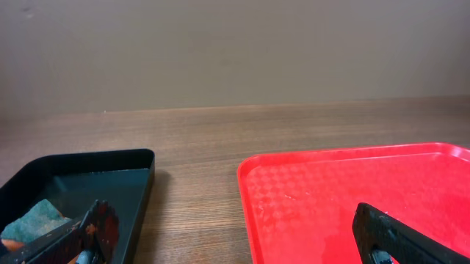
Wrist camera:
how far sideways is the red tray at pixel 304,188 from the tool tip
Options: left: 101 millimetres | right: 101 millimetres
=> right: 101 millimetres
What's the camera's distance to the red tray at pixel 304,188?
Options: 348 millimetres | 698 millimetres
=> 348 millimetres
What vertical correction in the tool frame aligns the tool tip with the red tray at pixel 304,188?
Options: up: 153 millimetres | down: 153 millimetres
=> down: 153 millimetres
